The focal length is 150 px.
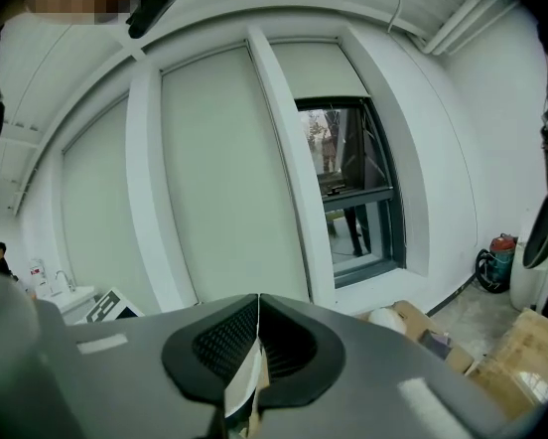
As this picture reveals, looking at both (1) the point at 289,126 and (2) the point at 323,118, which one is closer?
(1) the point at 289,126

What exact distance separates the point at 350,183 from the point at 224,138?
1137 millimetres

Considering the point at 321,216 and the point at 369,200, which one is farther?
the point at 369,200

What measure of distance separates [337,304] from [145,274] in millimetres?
1432

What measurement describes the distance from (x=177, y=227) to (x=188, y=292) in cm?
44.7

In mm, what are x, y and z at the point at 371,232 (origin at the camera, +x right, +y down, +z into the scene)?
(1008, 132, 1404)

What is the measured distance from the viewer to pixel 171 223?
0.850 m

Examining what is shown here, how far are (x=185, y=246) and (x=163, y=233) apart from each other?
0.189 m

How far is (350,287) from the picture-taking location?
1018 mm

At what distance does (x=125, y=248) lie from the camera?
34.56 inches

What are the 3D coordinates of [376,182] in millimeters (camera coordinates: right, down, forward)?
(904, -328, 1171)

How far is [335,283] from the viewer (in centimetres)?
107.1

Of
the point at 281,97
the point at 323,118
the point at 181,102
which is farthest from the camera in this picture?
the point at 323,118

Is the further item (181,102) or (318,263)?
(181,102)

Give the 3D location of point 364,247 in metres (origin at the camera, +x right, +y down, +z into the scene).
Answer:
(0.907, 0.275, 1.366)

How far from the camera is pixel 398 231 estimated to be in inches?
41.76

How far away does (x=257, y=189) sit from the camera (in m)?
0.895

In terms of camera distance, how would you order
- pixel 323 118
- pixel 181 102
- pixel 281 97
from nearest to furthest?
pixel 281 97 → pixel 181 102 → pixel 323 118

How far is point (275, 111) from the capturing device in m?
0.772

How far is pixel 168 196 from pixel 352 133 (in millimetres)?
1590

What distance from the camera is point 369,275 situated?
1.073 meters

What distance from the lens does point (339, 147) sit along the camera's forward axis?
121.9 centimetres

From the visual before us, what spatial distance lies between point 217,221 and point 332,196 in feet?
2.629
